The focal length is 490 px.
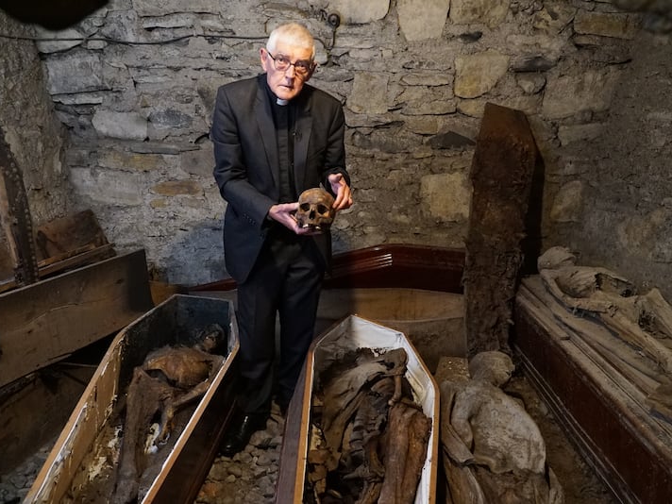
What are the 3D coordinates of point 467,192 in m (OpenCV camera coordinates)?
(0.83, -0.38, 3.08)

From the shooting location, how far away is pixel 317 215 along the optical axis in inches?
71.8

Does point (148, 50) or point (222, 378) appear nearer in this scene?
point (222, 378)

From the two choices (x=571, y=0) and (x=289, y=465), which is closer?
(x=289, y=465)

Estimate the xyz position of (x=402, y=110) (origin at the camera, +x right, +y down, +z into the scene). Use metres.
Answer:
(0.40, -0.84, 2.92)

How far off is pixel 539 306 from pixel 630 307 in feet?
1.60

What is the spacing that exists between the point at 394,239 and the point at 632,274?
1.36 metres

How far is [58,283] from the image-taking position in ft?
7.84

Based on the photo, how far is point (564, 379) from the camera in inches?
91.6

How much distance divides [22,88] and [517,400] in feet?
10.3

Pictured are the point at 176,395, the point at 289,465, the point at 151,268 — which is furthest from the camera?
the point at 151,268

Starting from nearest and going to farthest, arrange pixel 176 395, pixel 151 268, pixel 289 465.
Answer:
1. pixel 289 465
2. pixel 176 395
3. pixel 151 268

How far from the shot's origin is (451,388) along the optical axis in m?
2.23

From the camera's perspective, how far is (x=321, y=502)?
1800 mm

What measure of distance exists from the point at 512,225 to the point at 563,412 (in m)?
1.00

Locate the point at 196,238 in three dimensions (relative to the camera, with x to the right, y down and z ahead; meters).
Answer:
(-0.92, -0.09, 3.26)

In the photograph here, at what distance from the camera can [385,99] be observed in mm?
2894

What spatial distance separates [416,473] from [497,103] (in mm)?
2140

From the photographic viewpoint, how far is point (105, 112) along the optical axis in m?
3.03

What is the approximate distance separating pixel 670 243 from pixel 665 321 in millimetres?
531

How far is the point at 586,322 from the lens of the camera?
2356 millimetres

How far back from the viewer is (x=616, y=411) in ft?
6.28
